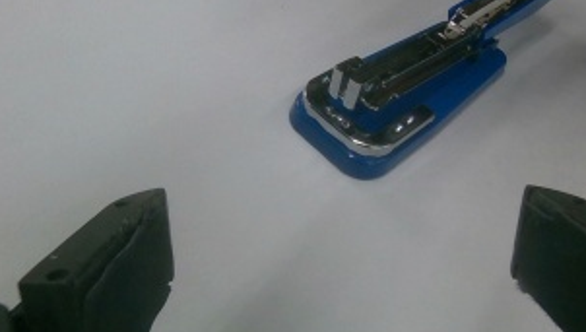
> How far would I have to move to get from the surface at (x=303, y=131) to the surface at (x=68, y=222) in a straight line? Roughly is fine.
About 11 cm
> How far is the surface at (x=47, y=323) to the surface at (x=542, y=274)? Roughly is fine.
About 9 cm
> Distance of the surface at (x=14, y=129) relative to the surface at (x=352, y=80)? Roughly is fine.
About 15 cm
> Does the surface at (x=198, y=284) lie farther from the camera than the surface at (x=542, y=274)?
Yep
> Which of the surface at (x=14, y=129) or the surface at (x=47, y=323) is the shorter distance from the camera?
The surface at (x=47, y=323)
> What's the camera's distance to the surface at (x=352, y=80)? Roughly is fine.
About 17 cm
